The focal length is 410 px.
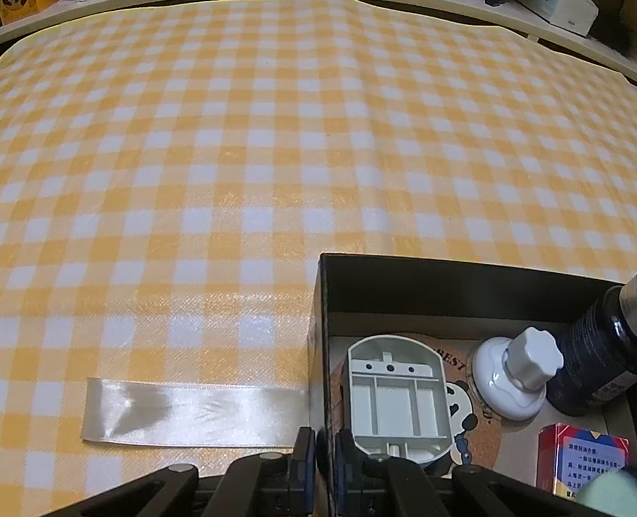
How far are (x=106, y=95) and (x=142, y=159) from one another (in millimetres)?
112

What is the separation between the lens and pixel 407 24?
0.452 metres

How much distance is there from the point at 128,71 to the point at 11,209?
18.1cm

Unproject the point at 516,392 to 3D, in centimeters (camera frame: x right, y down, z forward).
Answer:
(10.7, 6.8, 19.5)

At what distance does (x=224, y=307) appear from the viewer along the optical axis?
22.0cm

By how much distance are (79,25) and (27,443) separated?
511 millimetres

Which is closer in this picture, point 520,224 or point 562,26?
point 520,224

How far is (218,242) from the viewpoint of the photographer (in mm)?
244

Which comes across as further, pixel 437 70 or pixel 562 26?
pixel 562 26

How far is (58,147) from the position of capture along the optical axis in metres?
0.281

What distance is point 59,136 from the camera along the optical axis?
28.8 cm

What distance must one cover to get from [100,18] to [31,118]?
0.230 meters

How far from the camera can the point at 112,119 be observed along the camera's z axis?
11.89 inches

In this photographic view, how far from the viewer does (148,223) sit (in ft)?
0.808

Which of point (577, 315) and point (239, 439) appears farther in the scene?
point (577, 315)

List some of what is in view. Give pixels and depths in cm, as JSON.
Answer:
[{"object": "red-and-blue card pack", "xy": [583, 464], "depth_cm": 16.9}, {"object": "black box", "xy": [439, 270], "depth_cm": 18.2}, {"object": "white knob", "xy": [516, 375], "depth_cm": 19.4}, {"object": "grey plastic tray", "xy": [397, 389], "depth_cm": 18.8}, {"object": "pale ribbon", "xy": [195, 411], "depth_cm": 18.4}, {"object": "round panda coaster", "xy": [467, 414], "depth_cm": 19.7}]

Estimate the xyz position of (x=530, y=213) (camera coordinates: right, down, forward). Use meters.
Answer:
(0.165, -0.042, 0.296)

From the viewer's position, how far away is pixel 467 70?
1.334ft
